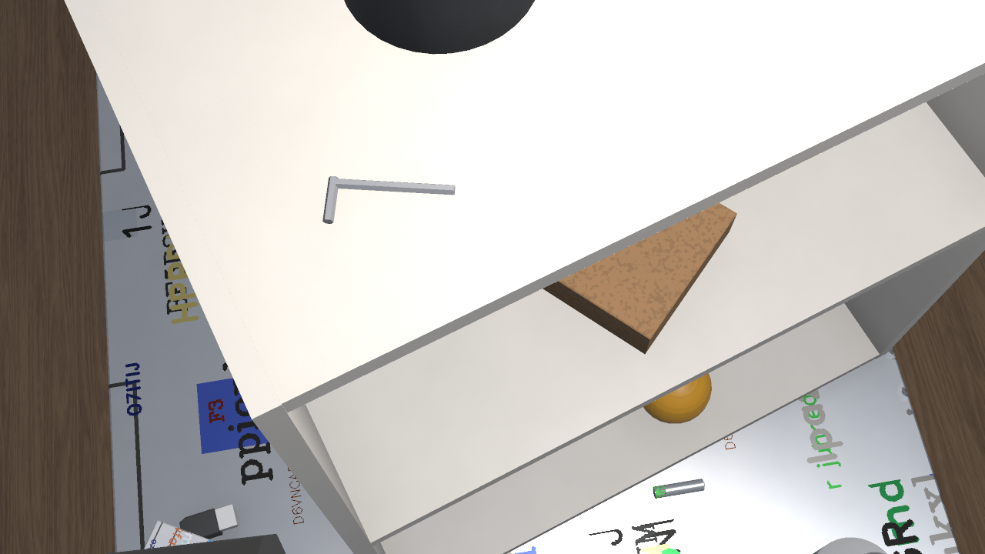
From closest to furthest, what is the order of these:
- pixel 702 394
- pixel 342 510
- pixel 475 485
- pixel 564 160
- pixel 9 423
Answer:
pixel 564 160, pixel 342 510, pixel 475 485, pixel 702 394, pixel 9 423

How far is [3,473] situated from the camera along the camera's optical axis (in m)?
1.839

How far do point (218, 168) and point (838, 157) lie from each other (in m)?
0.481

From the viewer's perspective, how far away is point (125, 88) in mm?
463

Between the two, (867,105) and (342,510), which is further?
(342,510)

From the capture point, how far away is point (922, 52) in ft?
1.530

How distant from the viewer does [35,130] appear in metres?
2.090

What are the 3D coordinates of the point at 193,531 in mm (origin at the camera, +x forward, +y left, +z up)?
(973, 257, -219)

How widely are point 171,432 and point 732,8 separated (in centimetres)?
71.9

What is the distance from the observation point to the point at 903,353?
6.241 feet

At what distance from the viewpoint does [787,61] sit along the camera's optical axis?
0.465m

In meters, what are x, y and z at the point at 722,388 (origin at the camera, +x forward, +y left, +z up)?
(1.021, -0.208, -0.100)

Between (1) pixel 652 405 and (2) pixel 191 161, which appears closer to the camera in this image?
(2) pixel 191 161

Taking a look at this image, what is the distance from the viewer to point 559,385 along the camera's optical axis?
2.357 ft

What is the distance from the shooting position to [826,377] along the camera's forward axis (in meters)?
1.024

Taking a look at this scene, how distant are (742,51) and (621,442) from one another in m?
0.587

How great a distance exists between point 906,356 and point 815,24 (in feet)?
5.093
